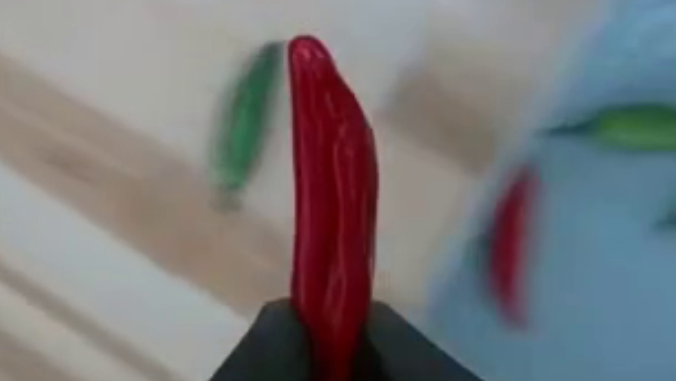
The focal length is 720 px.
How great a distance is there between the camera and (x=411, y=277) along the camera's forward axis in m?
0.267

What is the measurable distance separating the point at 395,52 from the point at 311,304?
0.573 feet

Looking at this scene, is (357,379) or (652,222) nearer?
(357,379)

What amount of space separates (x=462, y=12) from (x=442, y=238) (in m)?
0.079

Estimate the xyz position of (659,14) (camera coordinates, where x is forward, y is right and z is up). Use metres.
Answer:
(0.250, 0.104, 0.057)

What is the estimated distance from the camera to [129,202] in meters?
0.272

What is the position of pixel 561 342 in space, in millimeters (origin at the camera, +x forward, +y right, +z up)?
(262, 78, -54)

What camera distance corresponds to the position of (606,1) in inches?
9.88

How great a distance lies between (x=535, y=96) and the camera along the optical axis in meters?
0.258

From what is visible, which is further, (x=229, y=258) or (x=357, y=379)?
(x=229, y=258)

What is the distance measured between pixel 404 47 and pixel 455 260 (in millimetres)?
77

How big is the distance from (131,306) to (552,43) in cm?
18.2

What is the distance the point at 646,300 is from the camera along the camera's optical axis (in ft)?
0.850

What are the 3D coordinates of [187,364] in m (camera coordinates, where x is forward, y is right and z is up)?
(0.277, -0.060, -0.069)

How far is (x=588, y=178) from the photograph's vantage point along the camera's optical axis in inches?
10.09

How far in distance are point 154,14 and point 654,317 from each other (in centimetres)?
20.8

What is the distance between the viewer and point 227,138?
255 millimetres

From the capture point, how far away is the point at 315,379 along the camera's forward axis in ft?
0.319

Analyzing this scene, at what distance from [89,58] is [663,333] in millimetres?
229

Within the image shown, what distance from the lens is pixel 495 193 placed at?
0.850ft

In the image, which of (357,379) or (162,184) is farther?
(162,184)
